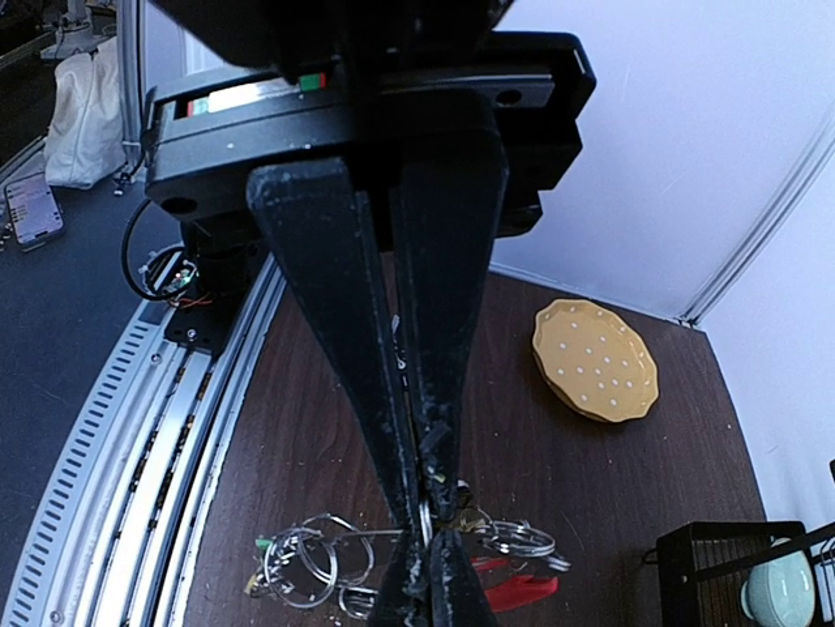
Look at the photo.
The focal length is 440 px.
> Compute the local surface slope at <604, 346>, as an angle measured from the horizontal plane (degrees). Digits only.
2
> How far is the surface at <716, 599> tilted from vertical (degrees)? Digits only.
89
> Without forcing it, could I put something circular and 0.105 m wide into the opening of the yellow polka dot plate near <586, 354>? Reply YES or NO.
YES
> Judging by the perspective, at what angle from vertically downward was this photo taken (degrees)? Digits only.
43
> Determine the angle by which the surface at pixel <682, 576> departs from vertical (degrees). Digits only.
1
